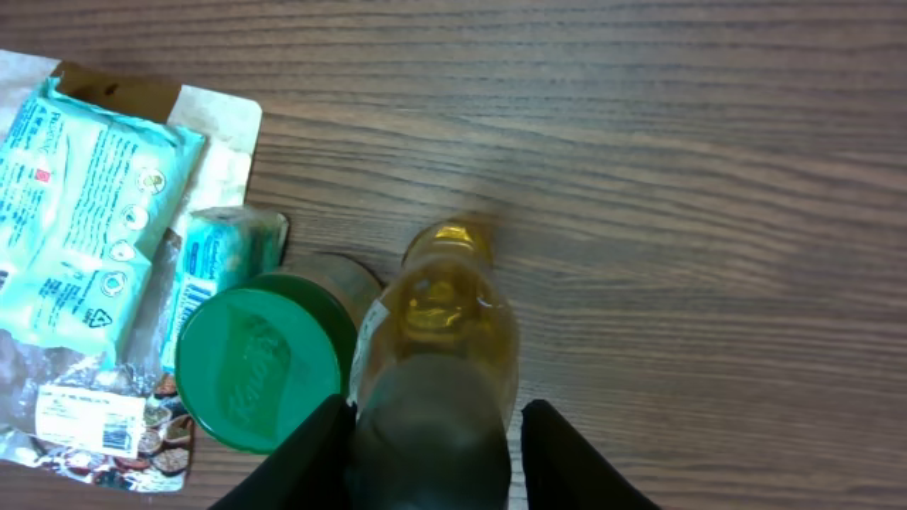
Which side should I shove the teal wipes pack at (x=95, y=163) from, right or left, so it slides out of the frame across the closer side edge?
1. left
2. right
-> 2. right
A robot computes the horizontal offset from the bottle at (x=432, y=381) to the teal wipes pack at (x=95, y=163) in image pixels, with x increasing rightward. Is that offset positive or negative?
1. positive
2. negative
-> 2. negative
Seen from the camera, is the motion left or right when the hand shifts sideways from where the small teal pack at (x=234, y=241) is to where the bottle at (x=432, y=381) is?
1. left
2. right
-> 2. right
To move the view from the barcode at (x=118, y=439) over to the green lid at (x=265, y=346), should the camera pan left or right?
1. right
2. left
-> 1. right
If the green lid at (x=265, y=346) were pushed straight toward the barcode at (x=118, y=439), which way would it move from the camera's view, left or right?
1. left
2. right
-> 1. left
Is it false that the bottle at (x=432, y=381) is closer to the camera than the small teal pack at (x=234, y=241)?
1. no
2. yes
-> 1. no
